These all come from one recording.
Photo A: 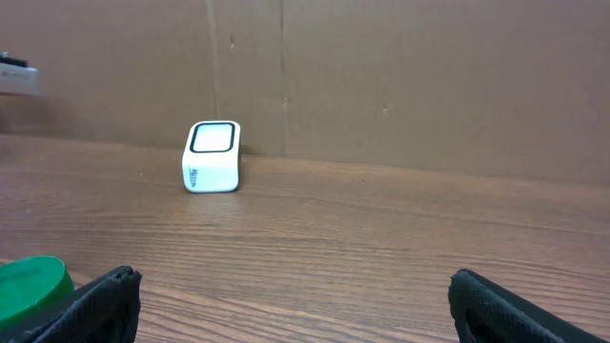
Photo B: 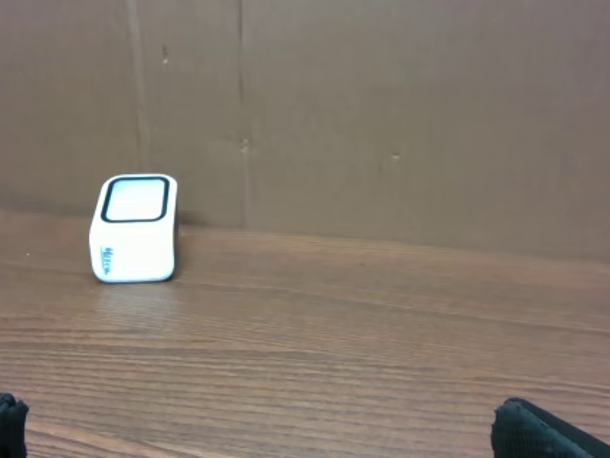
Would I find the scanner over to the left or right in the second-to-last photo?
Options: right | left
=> left
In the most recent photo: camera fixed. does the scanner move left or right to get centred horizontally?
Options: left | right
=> right
